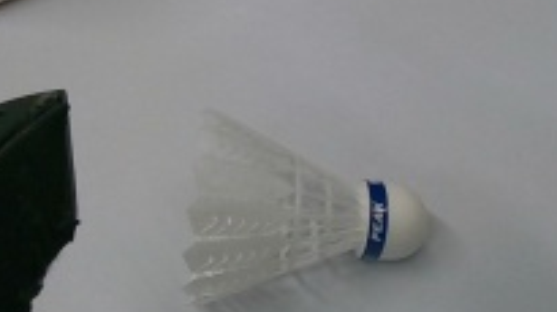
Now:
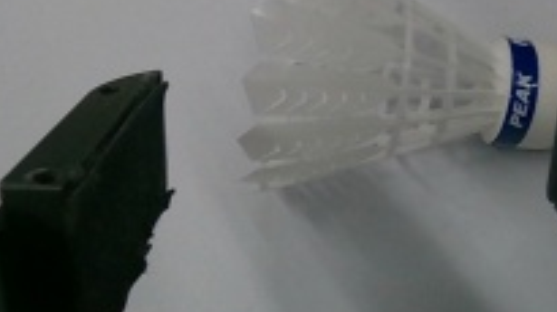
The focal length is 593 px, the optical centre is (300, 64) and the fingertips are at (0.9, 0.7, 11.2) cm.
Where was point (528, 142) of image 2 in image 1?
[387, 253]
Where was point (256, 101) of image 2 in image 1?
[196, 225]
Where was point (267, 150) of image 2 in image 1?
[203, 262]
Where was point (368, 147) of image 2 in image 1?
[273, 259]
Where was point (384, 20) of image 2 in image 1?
[282, 168]
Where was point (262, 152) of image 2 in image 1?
[199, 264]
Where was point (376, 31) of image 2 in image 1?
[276, 176]
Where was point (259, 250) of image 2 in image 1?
out of view
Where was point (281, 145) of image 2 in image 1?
[213, 257]
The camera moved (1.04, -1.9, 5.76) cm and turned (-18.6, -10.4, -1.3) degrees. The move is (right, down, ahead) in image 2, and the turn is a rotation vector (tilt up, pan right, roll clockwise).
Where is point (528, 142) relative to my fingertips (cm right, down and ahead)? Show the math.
Match in image 1: (387, 253)
Lens distortion: small
Without the rotation = (387, 253) rotated by (18.6, 10.4, 1.3) degrees = (493, 61)
Shift in y = 61 - 142 = -81 px
Pixels from centre = 61 - 64 = -3 px
Depth = (focal length · move down - pixels from centre · move ahead) / shift = (593 · (-1.9) - (-3) · 5.76) / (-81) = (-1126.7 - (-17.28)) / (-81) = -1109.42 / (-81) = 13.7 cm
Right of the camera = (x - centre x) · depth / focal length = (528 - 300) · 13.7 / 593 = 5.3 cm
Down from the camera = (y - centre y) · depth / focal length = (142 - 64) · 13.7 / 593 = 1.8 cm
Offset = (right, down, depth) - fingertips = (5.3, 1.8, 13.7) - (0.9, 0.7, 11.2) = (4.4, 1.1, 2.5) cm
If I closed now, would that point be between the fingertips? no
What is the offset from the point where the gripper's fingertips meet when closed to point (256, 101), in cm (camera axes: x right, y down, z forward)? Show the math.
Match in image 1: (196, 225)
Lens distortion: small
Without the rotation = (196, 225) rotated by (18.6, 10.4, 1.3) degrees = (306, 26)
Shift in y = 26 - 101 = -75 px
Pixels from centre = 26 - 64 = -38 px
Depth = (focal length · move down - pixels from centre · move ahead) / shift = (593 · (-1.9) - (-38) · 5.76) / (-75) = (-1126.7 - (-218.88)) / (-75) = -907.82 / (-75) = 12.1 cm
Right of the camera = (x - centre x) · depth / focal length = (256 - 300) · 12.1 / 593 = -0.9 cm
Down from the camera = (y - centre y) · depth / focal length = (101 - 64) · 12.1 / 593 = 0.8 cm
Offset = (right, down, depth) - fingertips = (-0.9, 0.8, 12.1) - (0.9, 0.7, 11.2) = (-1.8, 0.1, 0.9) cm
If I closed now, would that point be between the fingertips? maybe
